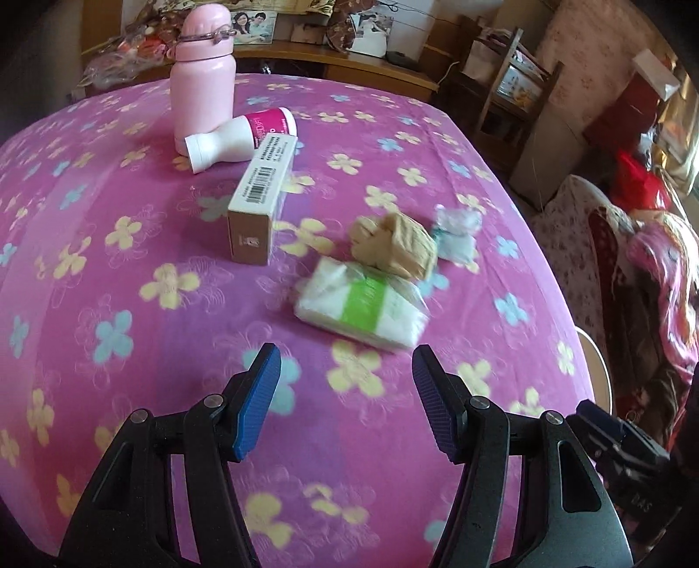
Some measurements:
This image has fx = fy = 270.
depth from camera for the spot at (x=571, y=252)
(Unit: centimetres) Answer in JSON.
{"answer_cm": 63.1}
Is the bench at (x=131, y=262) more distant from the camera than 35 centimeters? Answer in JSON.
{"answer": false}
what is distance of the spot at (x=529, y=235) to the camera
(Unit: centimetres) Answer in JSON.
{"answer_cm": 30.8}
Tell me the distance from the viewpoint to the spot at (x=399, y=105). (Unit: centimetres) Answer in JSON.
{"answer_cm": 45.4}
